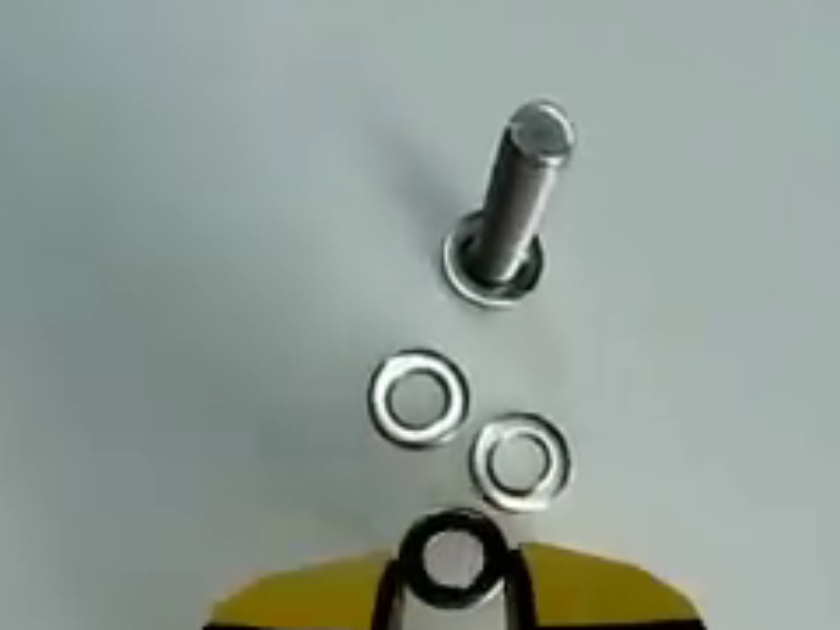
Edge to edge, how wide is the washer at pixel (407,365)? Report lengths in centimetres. 1.9 cm wide.
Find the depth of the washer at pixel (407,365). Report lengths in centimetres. Somewhere near 14.3 cm.
